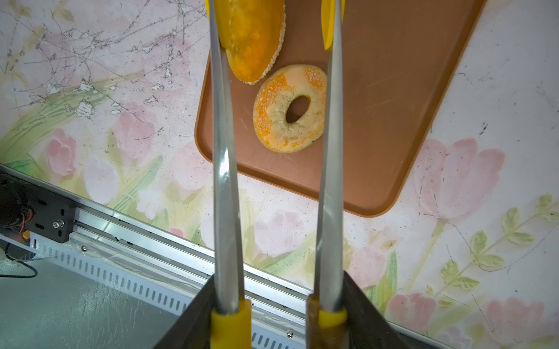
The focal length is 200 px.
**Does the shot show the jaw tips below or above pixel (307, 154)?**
below

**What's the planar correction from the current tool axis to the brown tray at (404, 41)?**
right by 141 mm, up by 111 mm

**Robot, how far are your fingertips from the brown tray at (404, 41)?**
266 mm

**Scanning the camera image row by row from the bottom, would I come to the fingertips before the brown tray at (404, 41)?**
yes

